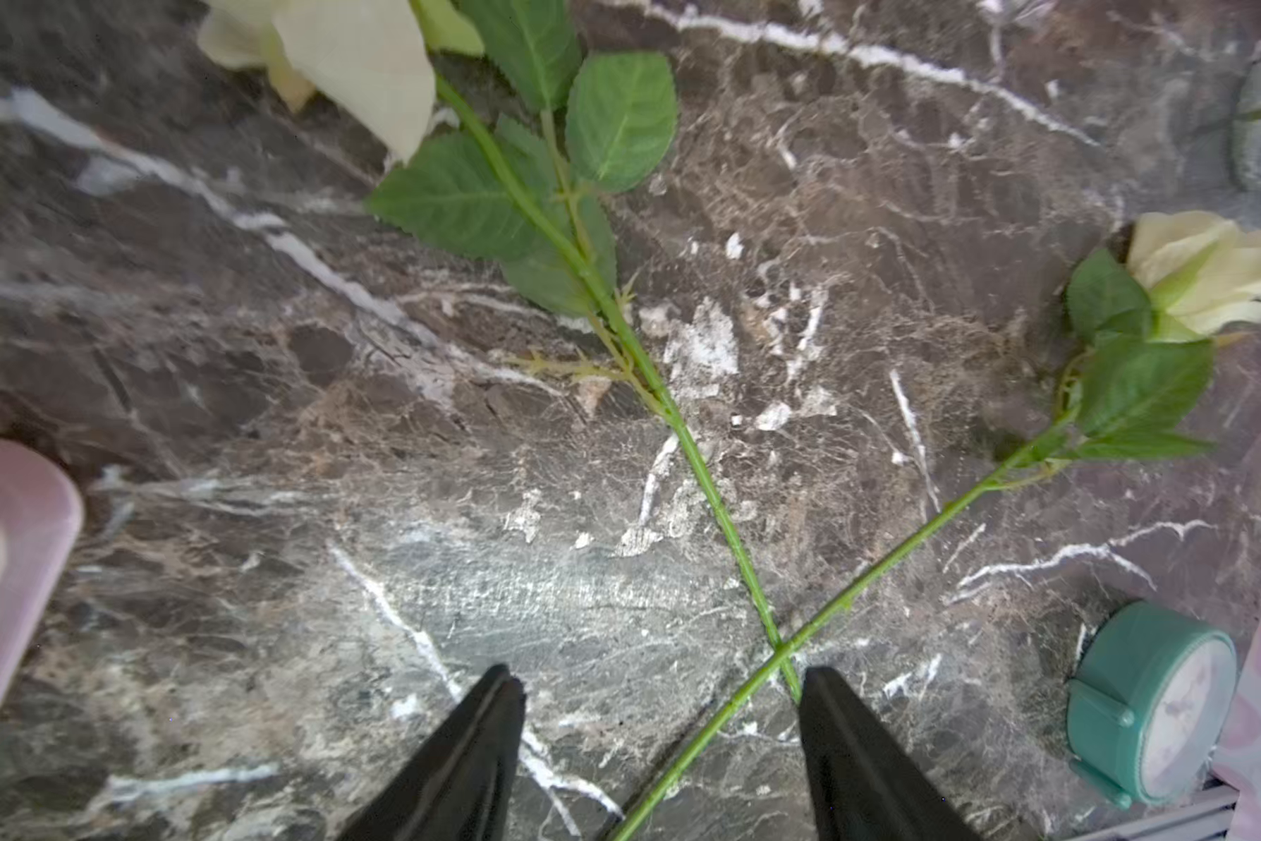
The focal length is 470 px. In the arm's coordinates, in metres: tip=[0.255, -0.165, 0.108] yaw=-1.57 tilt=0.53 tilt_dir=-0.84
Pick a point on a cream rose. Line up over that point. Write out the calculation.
Cream rose: at (1206, 269)
Where the gripper would land: (563, 534)
Gap right in the picture ≈ 0.317 m
Gap up in the picture ≈ 0.104 m
Picture right, in the arm's axes = (cos(yaw), sin(yaw)) = (cos(-1.57), sin(-1.57)) = (0.001, -1.000)
Picture up, in the arm's axes = (-sin(yaw), cos(yaw)) = (1.000, 0.001)
Move = gap right × picture right + gap up × picture up = 0.317 × (0.001, -1.000) + 0.104 × (1.000, 0.001) = (0.104, -0.317) m
New position = tip + move = (0.255, -0.165) + (0.104, -0.317) = (0.359, -0.482) m
Distance to move = √(0.104² + (-0.317)²) = 0.334 m
Lined up already (within 0.02 m)? 0.334 ≥ 0.02, so no
